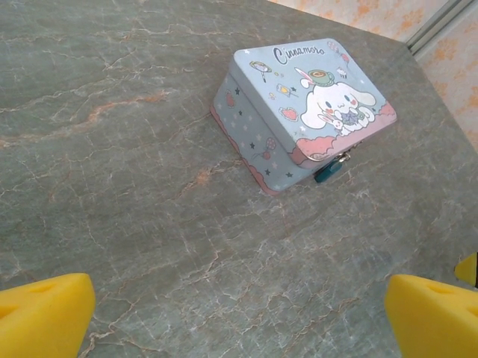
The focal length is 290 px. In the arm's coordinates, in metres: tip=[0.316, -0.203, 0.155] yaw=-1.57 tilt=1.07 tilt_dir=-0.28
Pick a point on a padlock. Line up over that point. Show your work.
Padlock: pixel (326, 172)
Where the gripper would land: (152, 326)
Offset right in the image ~ 0.164 m
Offset up in the image ~ 0.158 m
Image right, in the arm's axes = (cos(yaw), sin(yaw)) = (cos(-1.57), sin(-1.57)) = (0.001, -1.000)
Image up, in the arm's axes = (-sin(yaw), cos(yaw)) = (1.000, 0.001)
Move = offset right * image right + offset up * image up = 0.164 * (0.001, -1.000) + 0.158 * (1.000, 0.001) = (0.158, -0.164) m
Target = tip + move = (0.316, -0.203) + (0.158, -0.164) = (0.474, -0.367) m
Distance to move = sqrt(0.158**2 + (-0.164)**2) = 0.228 m
Lined up already (within 0.02 m)? 0.228 >= 0.02, so no
